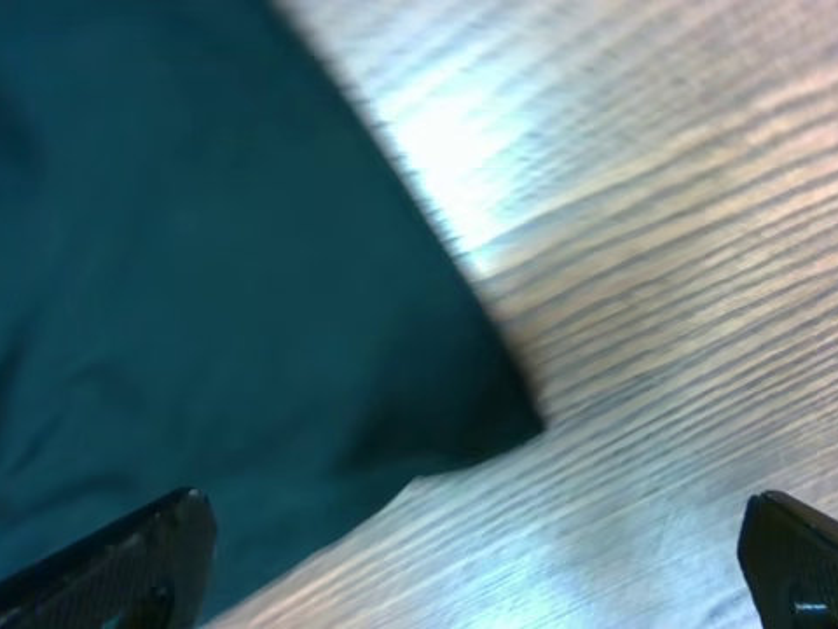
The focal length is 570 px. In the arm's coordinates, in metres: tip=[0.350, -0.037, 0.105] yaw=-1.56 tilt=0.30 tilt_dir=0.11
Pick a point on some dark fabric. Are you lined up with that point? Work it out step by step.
Dark fabric: pixel (208, 329)
Spot straight below the gripper: (487, 365)
Error right in the picture ≈ -0.105 m
Error up in the picture ≈ 0.012 m
Picture right, in the arm's axes = (cos(yaw), sin(yaw)) = (cos(-1.56), sin(-1.56)) = (0.011, -1.000)
Picture up, in the arm's axes = (-sin(yaw), cos(yaw)) = (1.000, 0.011)
Move = error right × picture right + error up × picture up = -0.105 × (0.011, -1.000) + 0.012 × (1.000, 0.011) = (0.011, 0.105) m
New position = tip + move = (0.350, -0.037) + (0.011, 0.105) = (0.361, 0.068) m
Length of the move = √(0.011² + 0.105²) = 0.106 m
Lined up (within 0.02 m)? 0.106 ≥ 0.02, so no
